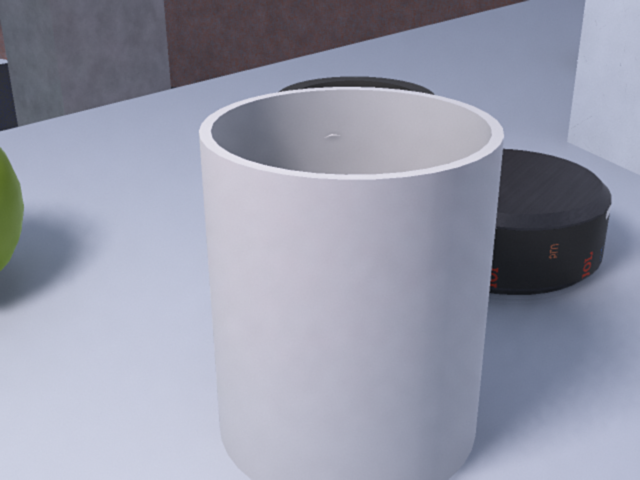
Operator: How distant is the spot at pixel 613,244 from the mug at 349,279?
a. 21.7 centimeters
b. 35.2 centimeters
Robot: a
Operator: How distant is the spot at pixel 402,91 from the spot at pixel 255,102?
a. 12.9 centimeters
b. 7.6 centimeters
c. 4.4 centimeters
d. 2.6 centimeters
Robot: c
Operator: How distant is the spot at pixel 387,201 from the spot at pixel 524,255?
a. 14.6 centimeters
b. 31.3 centimeters
c. 67.0 centimeters
d. 143.7 centimeters
Robot: a
Operator: How distant is the spot at pixel 283,460 from the spot at pixel 450,459?
a. 10.3 centimeters
b. 49.5 centimeters
c. 22.5 centimeters
d. 4.7 centimeters
Robot: d
Operator: From the camera, how far is the spot at pixel 387,201?
a. 27.2 centimeters
b. 18.2 centimeters
Robot: b
